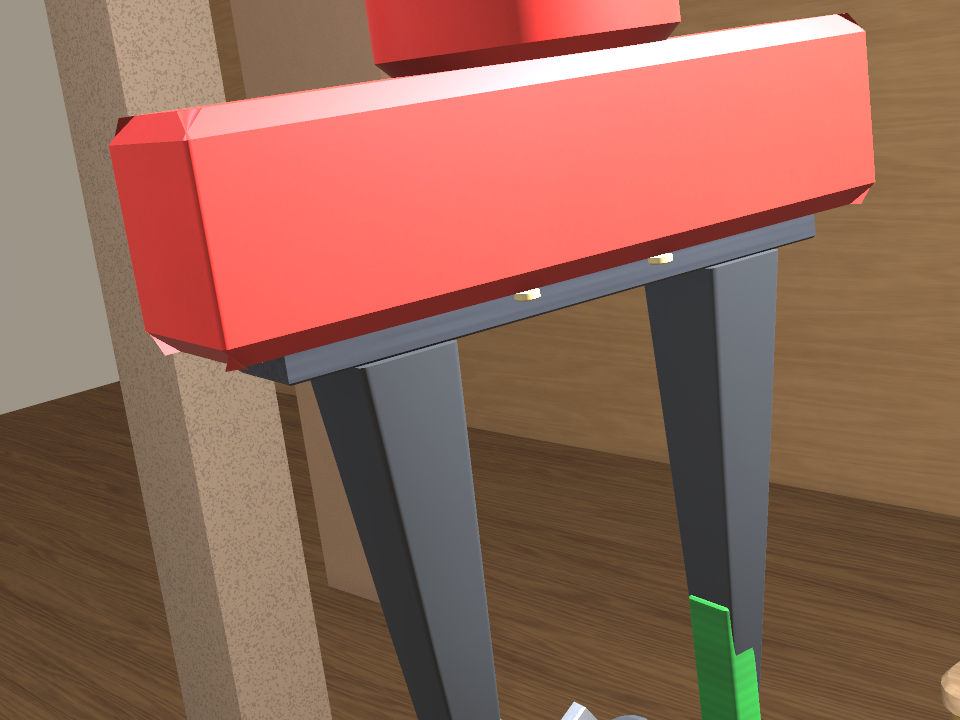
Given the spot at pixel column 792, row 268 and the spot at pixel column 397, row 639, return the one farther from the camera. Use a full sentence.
Out of the spot at pixel column 792, row 268 and the spot at pixel column 397, row 639, the one further from the camera is the spot at pixel column 792, row 268.

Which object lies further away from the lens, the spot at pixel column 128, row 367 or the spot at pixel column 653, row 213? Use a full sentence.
When the spot at pixel column 128, row 367 and the spot at pixel column 653, row 213 are compared by camera distance, the farther is the spot at pixel column 128, row 367.

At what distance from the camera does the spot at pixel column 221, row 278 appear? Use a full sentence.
The picture puts the spot at pixel column 221, row 278 at a depth of 0.20 m.

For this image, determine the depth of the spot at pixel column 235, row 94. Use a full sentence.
From the look of it, the spot at pixel column 235, row 94 is 4.49 m from the camera.

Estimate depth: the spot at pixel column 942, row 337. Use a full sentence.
Seen from the camera, the spot at pixel column 942, row 337 lies at a depth of 2.70 m.

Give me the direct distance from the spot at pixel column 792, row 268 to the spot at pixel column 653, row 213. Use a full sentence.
From the spot at pixel column 792, row 268 to the spot at pixel column 653, row 213 it is 2.77 m.

